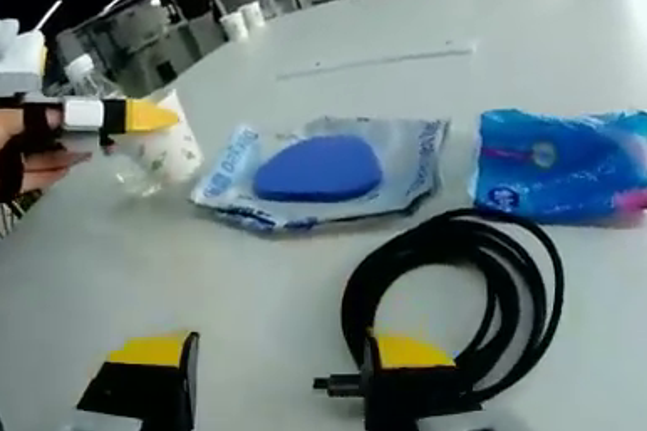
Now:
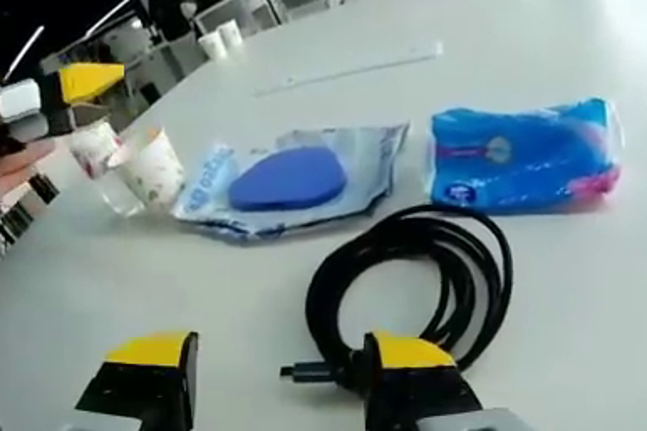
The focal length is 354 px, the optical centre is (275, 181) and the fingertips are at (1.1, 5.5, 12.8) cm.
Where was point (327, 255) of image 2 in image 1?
[366, 256]
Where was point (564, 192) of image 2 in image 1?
[608, 205]
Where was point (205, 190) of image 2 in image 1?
[227, 175]
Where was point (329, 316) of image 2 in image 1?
[365, 321]
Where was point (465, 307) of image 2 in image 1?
[510, 320]
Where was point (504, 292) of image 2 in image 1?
[555, 307]
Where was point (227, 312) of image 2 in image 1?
[249, 310]
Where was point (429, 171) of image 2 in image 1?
[473, 172]
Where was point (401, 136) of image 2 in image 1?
[443, 132]
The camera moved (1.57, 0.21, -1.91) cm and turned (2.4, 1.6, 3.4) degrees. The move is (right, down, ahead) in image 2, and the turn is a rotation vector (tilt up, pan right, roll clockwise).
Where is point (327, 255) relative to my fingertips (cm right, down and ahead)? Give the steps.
Same point in image 1: (366, 256)
Lens distortion: small
With the camera's turn undone = (366, 256) rotated by (-2.4, -1.6, -3.4) degrees = (361, 266)
Parallax in x = 361 - 327 = 34 px
Pixels from centre = 361 - 275 = 86 px
Depth = (focal length · move right - pixels from centre · move ahead) / parallax = (354 · 1.57 - 86 · (-1.91)) / 34 = (555.78 - (-164.26)) / 34 = 720.04 / 34 = 21.2 cm
Right of the camera ≈ 3.2 cm
Down from the camera ≈ 4.6 cm
Offset = (right, down, depth) - fingertips = (3.2, 4.6, 21.2) - (1.1, 5.5, 12.8) = (2.1, -0.9, 8.4) cm
If I closed now, would that point be between the fingertips? no
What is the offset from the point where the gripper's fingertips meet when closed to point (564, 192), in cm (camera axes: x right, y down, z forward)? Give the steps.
Same point in image 1: (608, 205)
Lens distortion: too large to triangulate
Depth by eye ≈ 15.9 cm
Right of the camera ≈ 17.1 cm
Down from the camera ≈ 0.6 cm
Offset = (right, down, depth) - fingertips = (17.1, 0.6, 15.9) - (1.1, 5.5, 12.8) = (16.0, -4.9, 3.1) cm
If I closed now, would that point be between the fingertips? no
